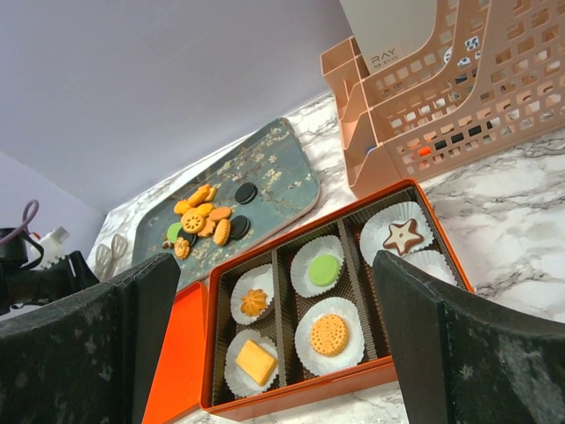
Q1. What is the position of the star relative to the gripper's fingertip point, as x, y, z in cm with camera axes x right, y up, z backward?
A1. 15.0, -0.9, -27.6

